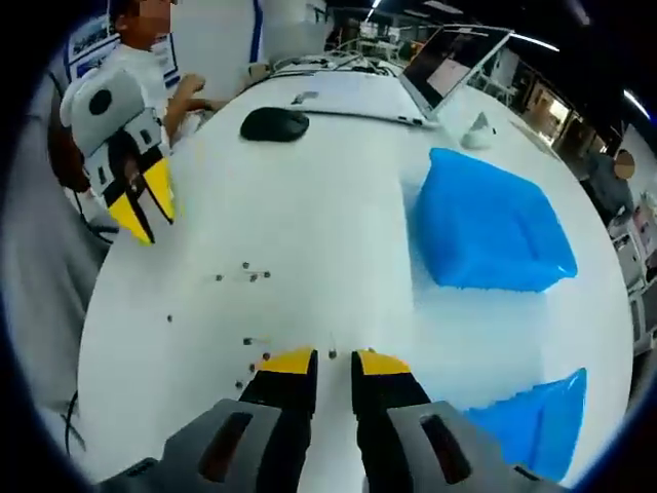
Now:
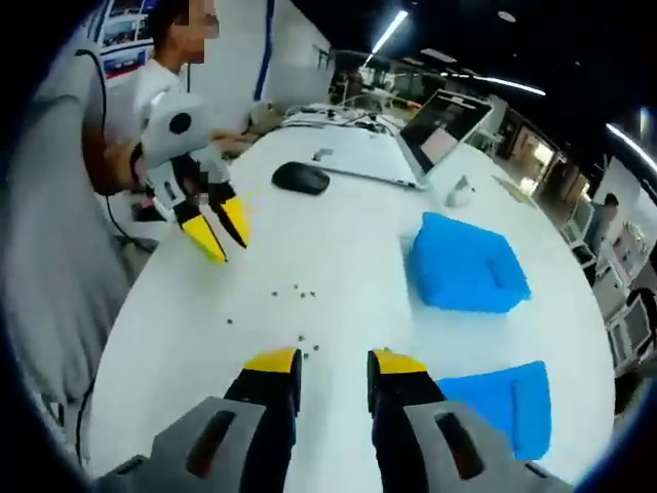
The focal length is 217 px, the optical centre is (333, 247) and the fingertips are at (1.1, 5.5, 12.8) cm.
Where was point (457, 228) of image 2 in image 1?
[478, 171]
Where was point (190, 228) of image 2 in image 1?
[114, 212]
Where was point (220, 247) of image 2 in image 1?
[145, 226]
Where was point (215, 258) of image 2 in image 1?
[141, 240]
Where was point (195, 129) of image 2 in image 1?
[115, 104]
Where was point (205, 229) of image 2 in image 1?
[129, 210]
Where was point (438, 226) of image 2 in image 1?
[453, 167]
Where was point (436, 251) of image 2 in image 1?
[451, 202]
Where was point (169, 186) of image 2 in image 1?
[102, 171]
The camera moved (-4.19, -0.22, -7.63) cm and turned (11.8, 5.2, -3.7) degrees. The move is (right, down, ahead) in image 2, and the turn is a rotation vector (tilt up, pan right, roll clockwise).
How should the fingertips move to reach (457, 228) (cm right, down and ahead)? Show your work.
Match in image 1: (478, 171)
Lens distortion: too large to triangulate
Estimated depth ≈ 27.6 cm
Right of the camera ≈ 17.8 cm
Down from the camera ≈ -2.8 cm
Offset = (right, down, depth) − fingertips = (17.8, -2.8, 27.6) − (1.1, 5.5, 12.8) = (16.7, -8.3, 14.8) cm
Between the fingers? no
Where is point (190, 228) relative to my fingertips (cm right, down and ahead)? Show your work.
Match in image 1: (114, 212)
Lens distortion: too large to triangulate
Estimated depth ≈ 15.4 cm
Right of the camera ≈ -12.1 cm
Down from the camera ≈ -1.6 cm
Offset = (right, down, depth) − fingertips = (-12.1, -1.6, 15.4) − (1.1, 5.5, 12.8) = (-13.2, -7.1, 2.6) cm
Between the fingers? no
